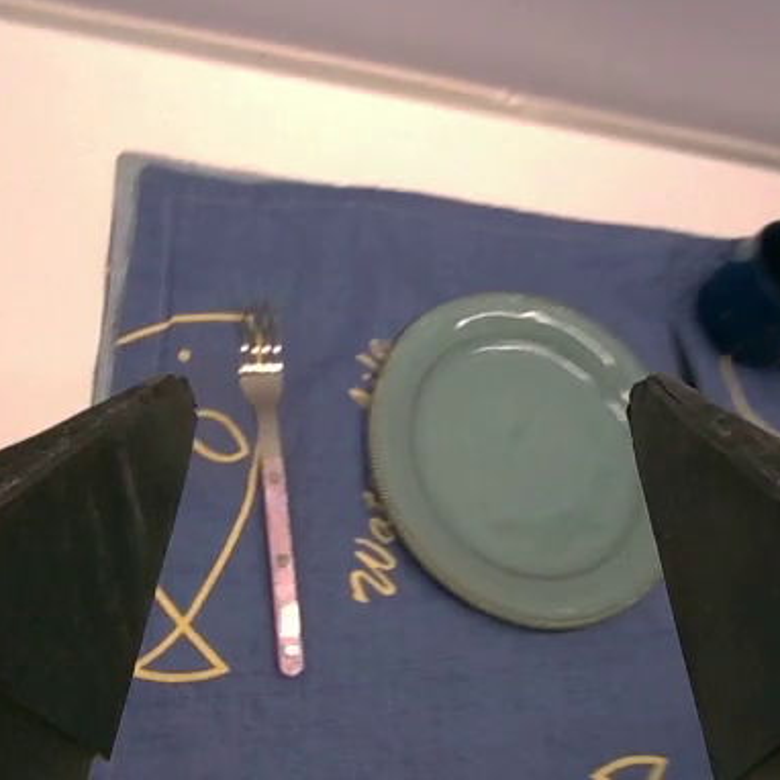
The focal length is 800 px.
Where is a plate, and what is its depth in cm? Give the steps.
Position in the image: (519, 454)
Endpoints: (498, 295), (522, 625)
Size in pixels = √((522 − 498)² + (625 − 295)²) = 331 px
Physical size ≈ 21.2 cm
Distance = focal length × physical size ÷ size in pixels = 800 × 21.2 ÷ 331 = 51.2 cm
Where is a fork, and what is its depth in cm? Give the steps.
Position in the image: (276, 497)
Endpoints: (256, 313), (282, 672)
Size in pixels = √((282 − 256)² + (672 − 313)²) = 360 px
Physical size ≈ 20.3 cm
Distance = focal length × physical size ÷ size in pixels = 800 × 20.3 ÷ 360 = 45.1 cm
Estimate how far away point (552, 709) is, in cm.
44.2
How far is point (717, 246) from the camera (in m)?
0.66
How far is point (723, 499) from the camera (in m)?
0.11
